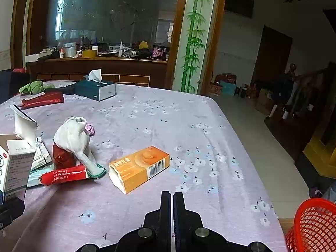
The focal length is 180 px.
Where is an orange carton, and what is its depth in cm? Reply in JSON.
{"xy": [139, 169], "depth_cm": 27.9}
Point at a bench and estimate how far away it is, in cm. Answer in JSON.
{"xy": [201, 135], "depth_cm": 45.4}
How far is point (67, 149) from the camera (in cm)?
24.1
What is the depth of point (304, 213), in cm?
24.5
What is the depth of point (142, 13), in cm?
98.6
